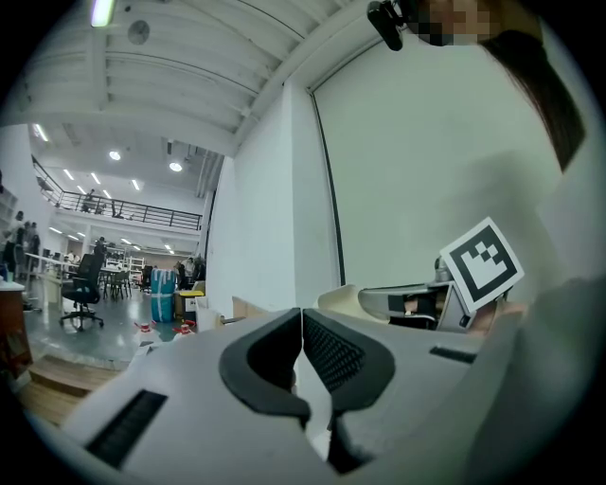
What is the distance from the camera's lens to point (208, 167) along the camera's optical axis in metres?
4.866

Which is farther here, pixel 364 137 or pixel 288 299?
pixel 364 137

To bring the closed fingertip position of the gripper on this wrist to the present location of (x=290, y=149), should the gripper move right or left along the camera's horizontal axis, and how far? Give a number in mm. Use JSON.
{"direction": "left", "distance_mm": 60}

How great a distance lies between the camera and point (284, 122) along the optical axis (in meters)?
0.674

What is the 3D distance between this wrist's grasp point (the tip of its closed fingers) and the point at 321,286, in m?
0.426

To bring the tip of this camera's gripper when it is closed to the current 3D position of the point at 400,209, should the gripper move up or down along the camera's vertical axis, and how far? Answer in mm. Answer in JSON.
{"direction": "up", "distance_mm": 158}

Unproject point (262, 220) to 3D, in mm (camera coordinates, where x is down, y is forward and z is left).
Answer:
(-105, 730, 206)

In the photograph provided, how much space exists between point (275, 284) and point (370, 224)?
43.7 centimetres

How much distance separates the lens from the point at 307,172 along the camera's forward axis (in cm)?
59.8

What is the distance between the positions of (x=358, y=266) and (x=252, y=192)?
822mm

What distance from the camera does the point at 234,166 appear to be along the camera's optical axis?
1673 millimetres

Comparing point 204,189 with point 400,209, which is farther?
point 204,189

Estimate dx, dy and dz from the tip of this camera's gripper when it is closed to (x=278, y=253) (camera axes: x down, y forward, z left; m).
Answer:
(-0.005, 0.407, 0.093)

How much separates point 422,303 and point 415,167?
1.672 ft

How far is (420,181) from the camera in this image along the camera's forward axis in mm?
382

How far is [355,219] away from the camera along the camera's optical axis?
56.0 centimetres

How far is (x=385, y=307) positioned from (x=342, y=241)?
1.476 ft

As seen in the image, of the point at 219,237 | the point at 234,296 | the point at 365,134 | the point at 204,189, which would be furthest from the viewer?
the point at 204,189

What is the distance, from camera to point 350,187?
1.947 ft

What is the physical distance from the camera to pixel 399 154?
44.1cm

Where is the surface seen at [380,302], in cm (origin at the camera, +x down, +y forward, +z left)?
(8.2, 16.4, -10.2)

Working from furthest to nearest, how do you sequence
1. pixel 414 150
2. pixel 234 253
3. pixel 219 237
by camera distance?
1. pixel 219 237
2. pixel 234 253
3. pixel 414 150

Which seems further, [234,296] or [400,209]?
[234,296]

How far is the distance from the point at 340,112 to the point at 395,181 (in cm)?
62.7

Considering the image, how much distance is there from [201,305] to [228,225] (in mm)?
1539

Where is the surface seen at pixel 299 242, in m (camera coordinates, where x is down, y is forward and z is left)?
(0.006, 0.484, 0.008)

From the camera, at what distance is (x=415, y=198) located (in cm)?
39.5
